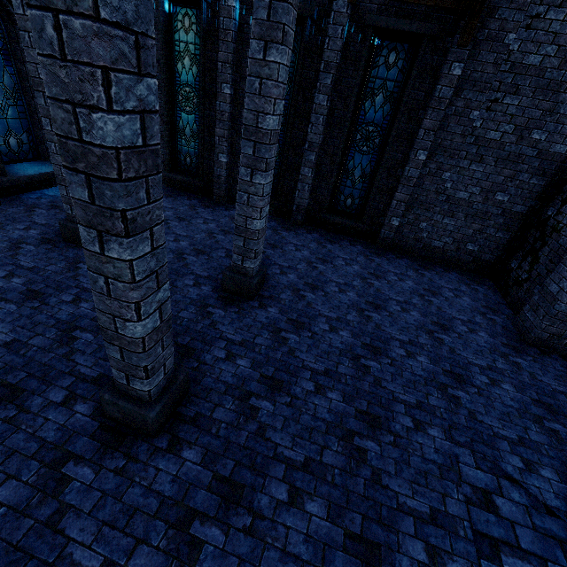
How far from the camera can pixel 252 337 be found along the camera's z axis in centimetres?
505

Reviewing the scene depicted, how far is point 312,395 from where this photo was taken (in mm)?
4254

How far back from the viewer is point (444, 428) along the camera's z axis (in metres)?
4.17

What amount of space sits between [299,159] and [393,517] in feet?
29.2

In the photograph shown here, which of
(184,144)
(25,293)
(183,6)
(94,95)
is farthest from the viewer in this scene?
(184,144)

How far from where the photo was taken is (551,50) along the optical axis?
6289mm

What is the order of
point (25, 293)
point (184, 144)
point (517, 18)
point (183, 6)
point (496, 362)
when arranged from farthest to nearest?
point (184, 144)
point (183, 6)
point (517, 18)
point (496, 362)
point (25, 293)

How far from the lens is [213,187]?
33.2 ft

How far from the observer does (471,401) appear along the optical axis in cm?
468

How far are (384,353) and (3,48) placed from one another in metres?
11.8

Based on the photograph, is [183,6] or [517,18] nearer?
[517,18]

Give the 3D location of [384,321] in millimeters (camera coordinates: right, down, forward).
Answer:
(2171, 813, 6121)

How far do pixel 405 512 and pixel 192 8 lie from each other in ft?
40.3

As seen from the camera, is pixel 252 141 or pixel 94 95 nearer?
pixel 94 95

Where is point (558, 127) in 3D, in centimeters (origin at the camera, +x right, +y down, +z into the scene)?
(666, -379, 686)

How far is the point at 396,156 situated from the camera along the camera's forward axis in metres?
8.30

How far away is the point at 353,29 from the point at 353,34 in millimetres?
103

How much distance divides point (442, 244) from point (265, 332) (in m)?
6.84

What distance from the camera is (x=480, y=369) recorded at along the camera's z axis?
211 inches

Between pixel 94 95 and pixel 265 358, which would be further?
pixel 265 358

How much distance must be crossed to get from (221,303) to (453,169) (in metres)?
7.28

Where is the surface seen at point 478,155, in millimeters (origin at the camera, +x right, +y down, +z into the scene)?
(5216, -3418, 7570)

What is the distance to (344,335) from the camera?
217 inches
